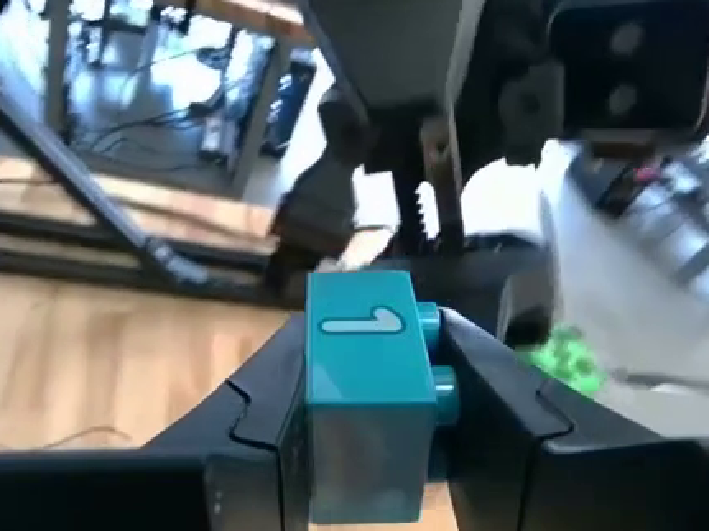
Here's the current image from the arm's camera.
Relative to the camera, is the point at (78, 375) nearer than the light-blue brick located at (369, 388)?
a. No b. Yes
a
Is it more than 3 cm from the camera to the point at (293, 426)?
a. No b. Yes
b
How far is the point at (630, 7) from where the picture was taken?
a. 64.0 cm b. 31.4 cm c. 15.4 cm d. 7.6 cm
c
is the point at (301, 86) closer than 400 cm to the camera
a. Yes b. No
a
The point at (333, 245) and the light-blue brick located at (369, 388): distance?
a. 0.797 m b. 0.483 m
b
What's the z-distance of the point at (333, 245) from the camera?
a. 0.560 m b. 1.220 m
a
